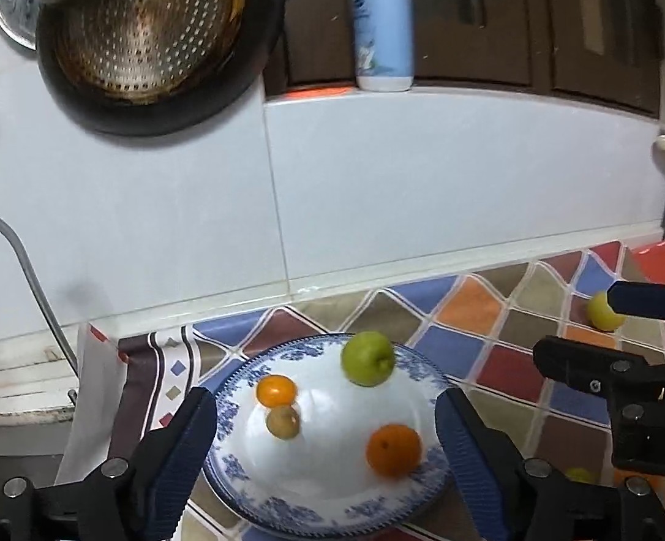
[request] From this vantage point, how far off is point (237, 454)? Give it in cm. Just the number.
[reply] 26.6
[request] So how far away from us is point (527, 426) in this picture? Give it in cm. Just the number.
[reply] 27.1
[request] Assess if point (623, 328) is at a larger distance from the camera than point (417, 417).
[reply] yes
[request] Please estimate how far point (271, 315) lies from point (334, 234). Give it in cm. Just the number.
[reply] 10.7
